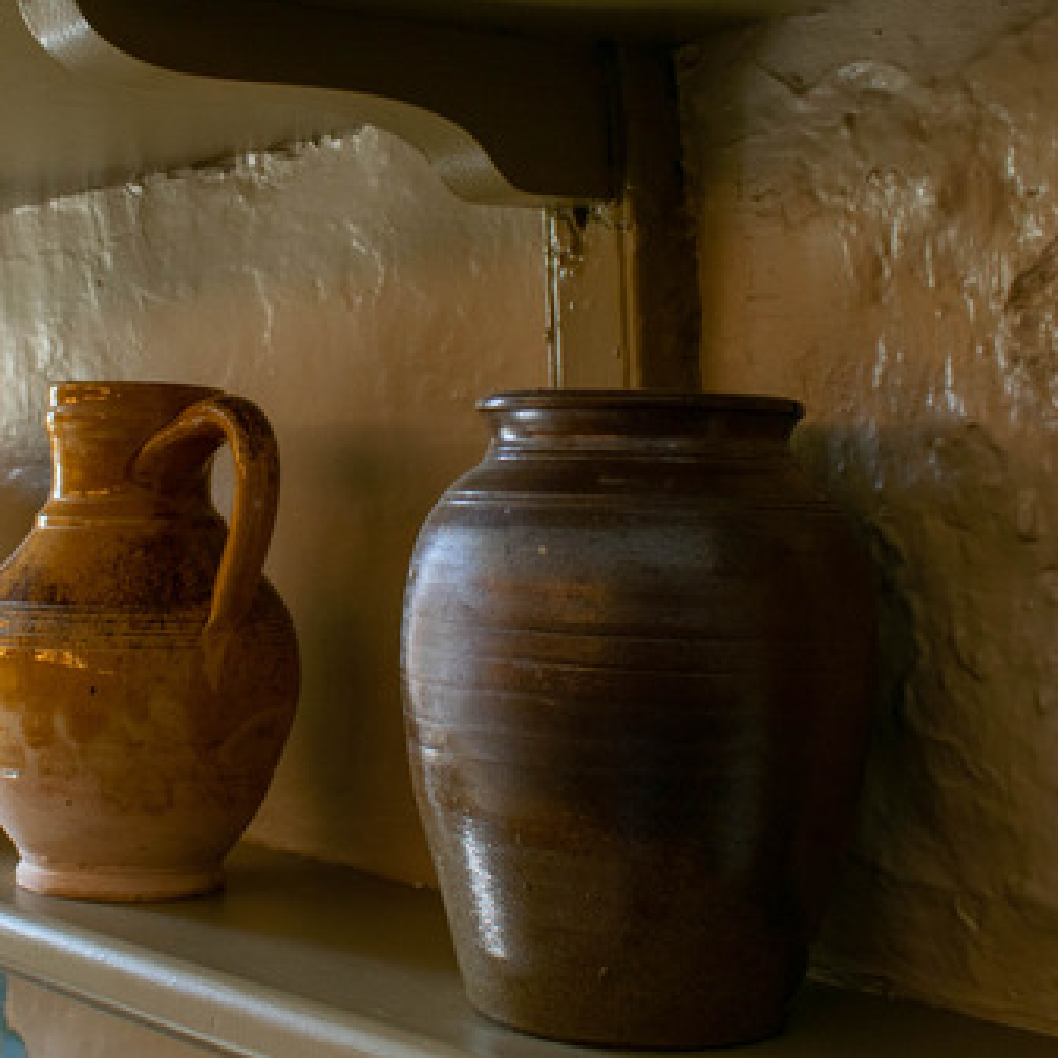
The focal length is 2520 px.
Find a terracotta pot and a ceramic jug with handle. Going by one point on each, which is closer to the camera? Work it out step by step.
Terracotta pot: at (634, 713), depth ≈ 120.2 cm
Ceramic jug with handle: at (133, 647), depth ≈ 149.4 cm
Comparison: 120.2 < 149.4
Answer: terracotta pot
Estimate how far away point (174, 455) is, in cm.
156.0
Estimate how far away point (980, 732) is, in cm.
133.1
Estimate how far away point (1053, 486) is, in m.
1.302
